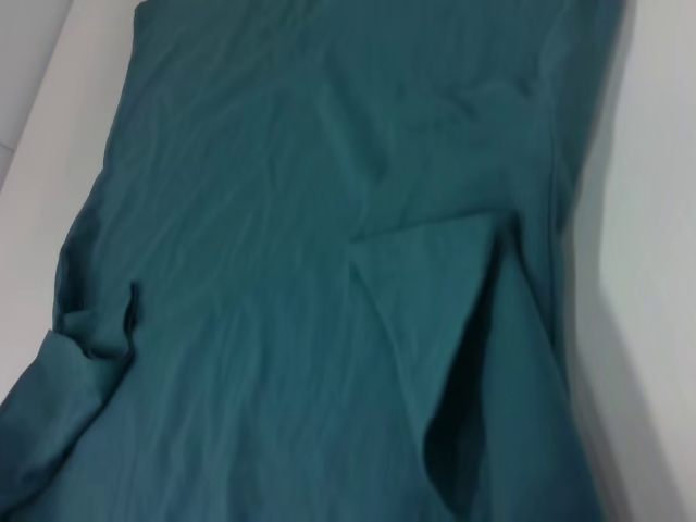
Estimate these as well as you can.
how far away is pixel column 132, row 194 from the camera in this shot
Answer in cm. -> Close to 58 cm.
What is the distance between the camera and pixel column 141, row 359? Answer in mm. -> It's roughly 450 mm from the lens.
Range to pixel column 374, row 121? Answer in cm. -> Depth: 37 cm.
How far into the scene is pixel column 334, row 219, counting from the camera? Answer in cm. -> Maybe 37 cm.
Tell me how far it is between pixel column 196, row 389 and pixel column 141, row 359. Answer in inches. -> Around 3 in.
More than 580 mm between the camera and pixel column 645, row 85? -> no
